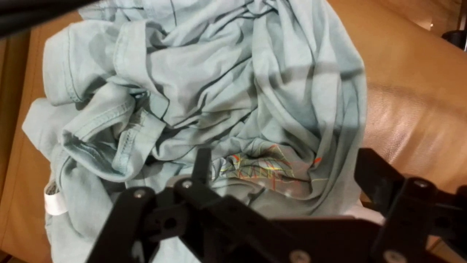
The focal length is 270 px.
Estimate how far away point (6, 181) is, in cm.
33.7
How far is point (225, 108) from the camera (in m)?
0.221
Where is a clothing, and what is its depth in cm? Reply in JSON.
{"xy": [207, 84], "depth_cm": 21.3}
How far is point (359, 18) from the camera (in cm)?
26.9
